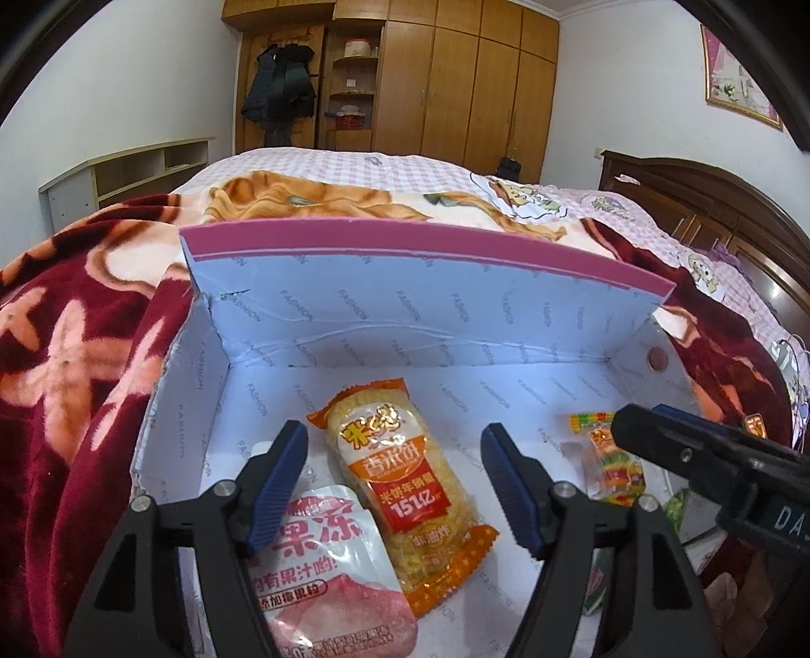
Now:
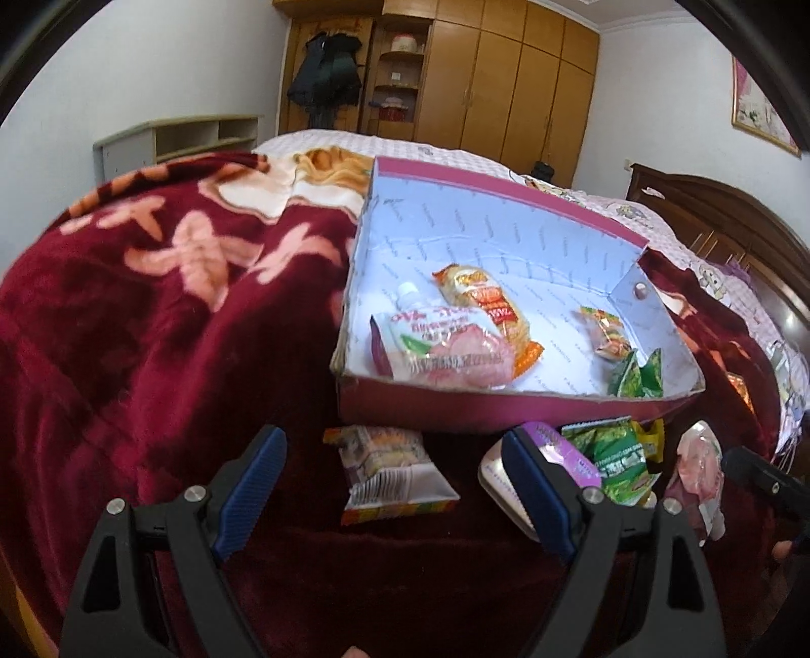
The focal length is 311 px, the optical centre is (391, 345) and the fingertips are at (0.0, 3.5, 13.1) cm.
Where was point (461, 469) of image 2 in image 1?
out of view
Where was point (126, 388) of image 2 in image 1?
out of view
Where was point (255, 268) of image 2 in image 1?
[109, 398]
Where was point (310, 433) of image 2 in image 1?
out of view
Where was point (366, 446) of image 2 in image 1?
out of view
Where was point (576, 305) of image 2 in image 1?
[563, 402]
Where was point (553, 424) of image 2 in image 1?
out of view
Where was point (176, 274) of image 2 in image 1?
[41, 408]
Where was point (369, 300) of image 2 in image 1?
[219, 469]
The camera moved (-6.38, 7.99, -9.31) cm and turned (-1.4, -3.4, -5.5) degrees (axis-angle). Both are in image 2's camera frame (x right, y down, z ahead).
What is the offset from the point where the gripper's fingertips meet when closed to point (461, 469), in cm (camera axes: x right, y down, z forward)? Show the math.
Same point in image 1: out of view, so can't triangulate
Depth ~ 14.3 cm
Right of the camera ~ 3.5 cm
Down from the camera ~ 6.2 cm
From the fingertips = (right, down, depth) - fingertips = (3.5, 6.2, 14.3) - (0.0, 3.5, 13.1) = (3.5, 2.7, 1.2) cm
Would closing now pinch that exact spot? no
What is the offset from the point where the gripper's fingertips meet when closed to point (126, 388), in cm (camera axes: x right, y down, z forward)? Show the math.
Same point in image 1: out of view, so can't triangulate
Depth ~ 14.3 cm
Right of the camera ~ -17.0 cm
Down from the camera ~ 2.8 cm
From the fingertips = (right, down, depth) - fingertips = (-17.0, 2.8, 14.3) - (0.0, 3.5, 13.1) = (-17.0, -0.7, 1.2) cm
Would closing now pinch that exact spot? no
